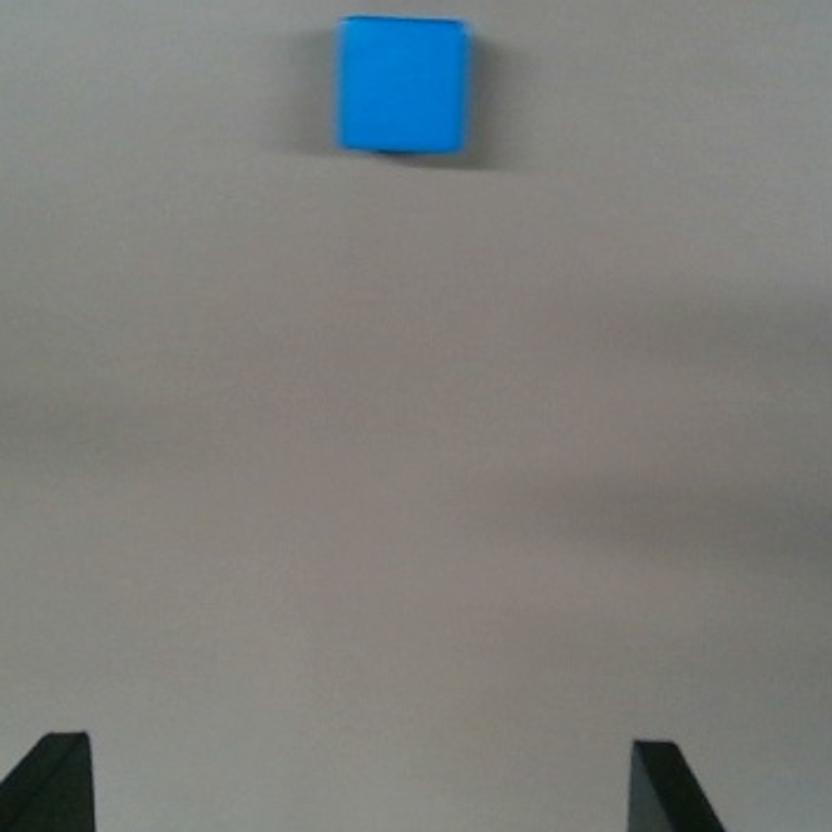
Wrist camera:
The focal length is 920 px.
What's the actual width across the blue block located at (403, 93) in cm? No need to be exact. Leave out the unit. Answer: 5
What's the camera's distance to the blue block located at (403, 93) in cm? No need to be exact. Leave out the unit. Answer: 35
